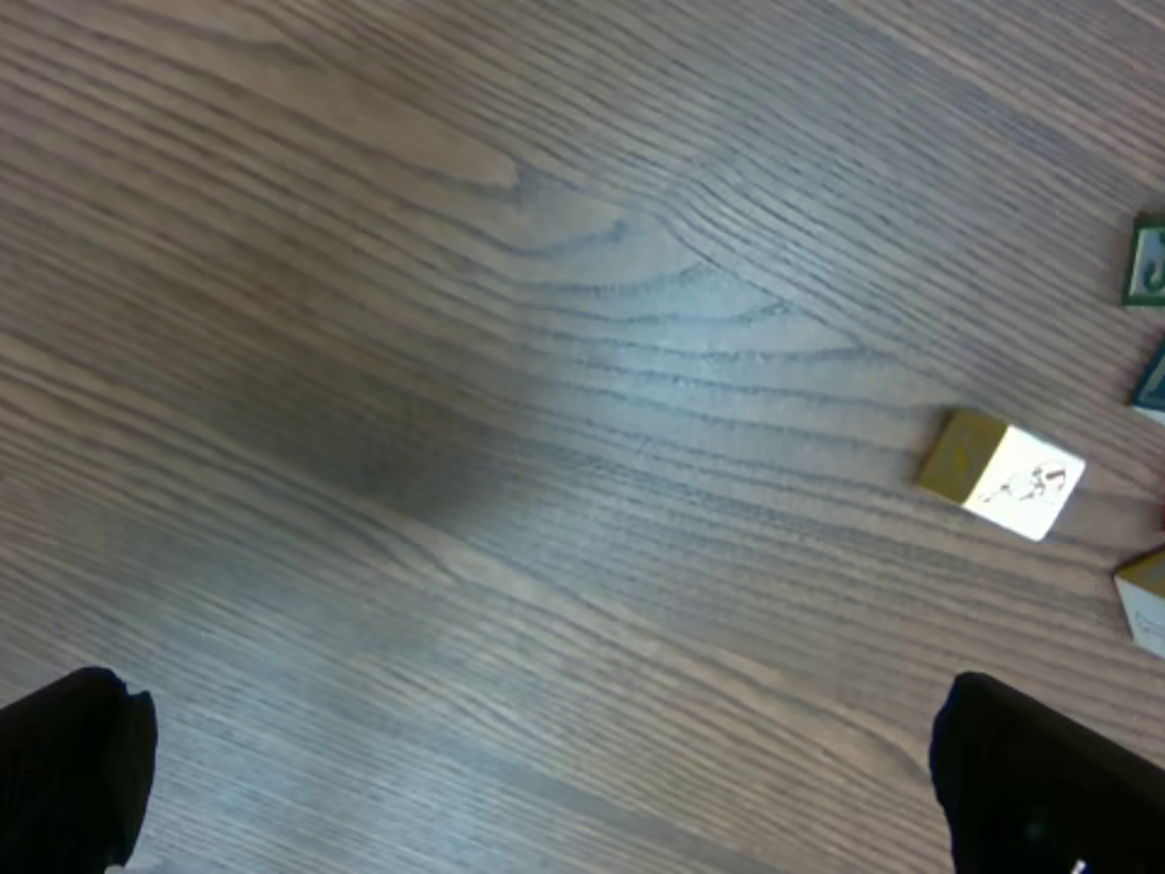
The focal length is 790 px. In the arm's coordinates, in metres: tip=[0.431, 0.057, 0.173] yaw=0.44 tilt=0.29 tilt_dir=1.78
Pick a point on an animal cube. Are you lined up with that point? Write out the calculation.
Animal cube: at (1001, 472)
Spot straight below the gripper: (476, 449)
Error right in the image ≈ 0.167 m
Error up in the image ≈ -0.002 m
Image right, in the arm's axes = (cos(yaw), sin(yaw)) = (cos(0.44), sin(0.44)) = (0.905, 0.426)
Image up, in the arm's axes = (-sin(yaw), cos(yaw)) = (-0.426, 0.905)
Move = error right × image right + error up × image up = 0.167 × (0.905, 0.426) + (-0.002) × (-0.426, 0.905) = (0.152, 0.069) m
Target = tip + move = (0.431, 0.057) + (0.152, 0.069) = (0.583, 0.126) m
Length of the move = √(0.152² + 0.069²) = 0.167 m
Lined up (within 0.02 m)? 0.167 ≥ 0.02, so no
